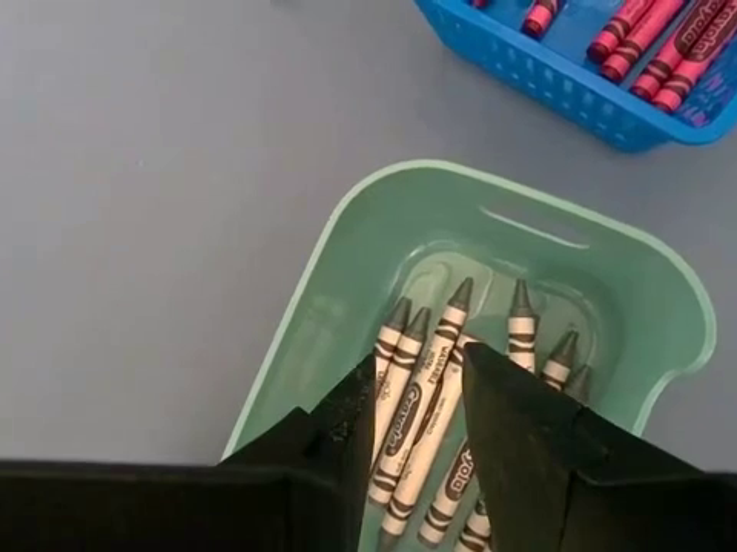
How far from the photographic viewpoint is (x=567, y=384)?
6.75 inches

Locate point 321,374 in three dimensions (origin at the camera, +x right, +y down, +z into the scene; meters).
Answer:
(-0.017, 0.036, 0.181)

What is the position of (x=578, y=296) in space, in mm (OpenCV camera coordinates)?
(73, 7, 173)

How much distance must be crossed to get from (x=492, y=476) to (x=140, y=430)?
7.21 inches

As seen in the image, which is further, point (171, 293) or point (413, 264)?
point (171, 293)

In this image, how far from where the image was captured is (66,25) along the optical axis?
0.825ft

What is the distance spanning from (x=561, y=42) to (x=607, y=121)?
52mm

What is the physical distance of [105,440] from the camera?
22.0 centimetres

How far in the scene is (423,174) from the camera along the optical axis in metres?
0.142

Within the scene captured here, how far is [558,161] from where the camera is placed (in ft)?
0.624

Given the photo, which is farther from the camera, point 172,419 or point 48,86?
point 48,86

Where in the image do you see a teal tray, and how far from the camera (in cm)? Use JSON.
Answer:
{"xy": [327, 261], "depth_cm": 14.8}

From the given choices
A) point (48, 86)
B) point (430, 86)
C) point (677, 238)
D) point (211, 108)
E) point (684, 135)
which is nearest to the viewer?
point (684, 135)

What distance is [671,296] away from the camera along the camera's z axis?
129mm

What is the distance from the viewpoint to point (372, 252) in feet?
0.550

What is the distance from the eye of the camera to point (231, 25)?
22.9 centimetres

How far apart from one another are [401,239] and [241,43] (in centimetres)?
12.7

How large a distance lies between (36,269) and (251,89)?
13.7 centimetres
